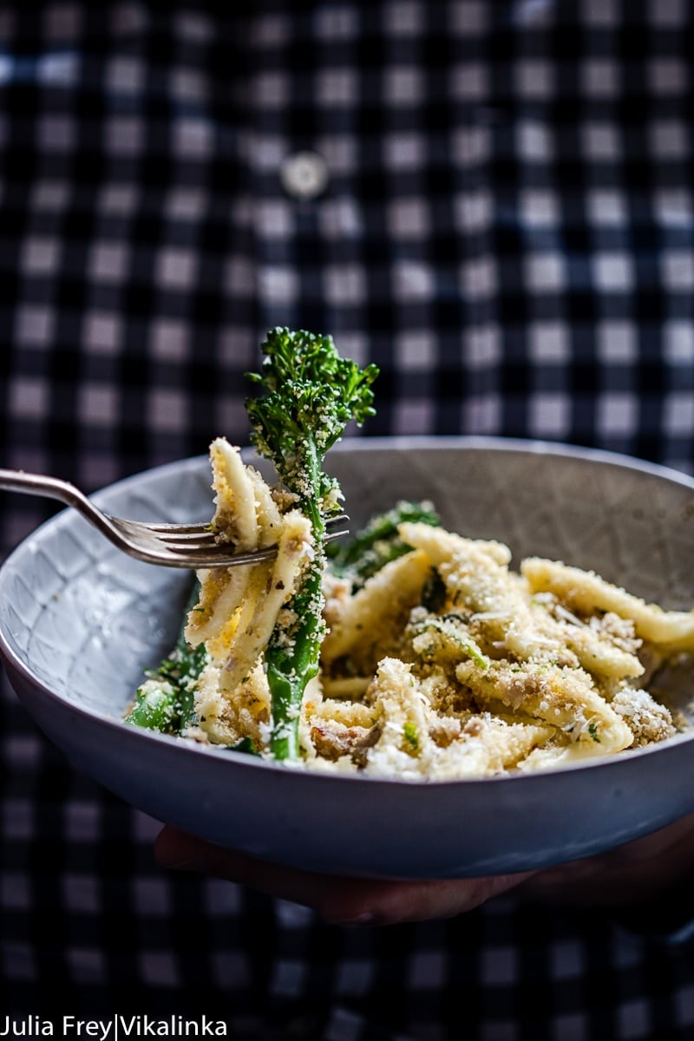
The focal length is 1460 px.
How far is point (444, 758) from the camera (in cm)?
38.1
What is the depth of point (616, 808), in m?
0.37
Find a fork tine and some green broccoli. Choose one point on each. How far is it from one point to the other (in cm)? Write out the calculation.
Fork tine: pixel (208, 536), depth ≈ 41.6 cm
Green broccoli: pixel (298, 459), depth ≈ 42.4 cm
Gap across the image ≈ 3.4 cm
Depth gap = 42.4 - 41.6 = 0.8 cm
Total distance = sqrt(gap across the image^2 + depth gap^2) = sqrt(3.4^2 + 0.8^2) = 3.5 cm
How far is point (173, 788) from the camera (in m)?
0.37
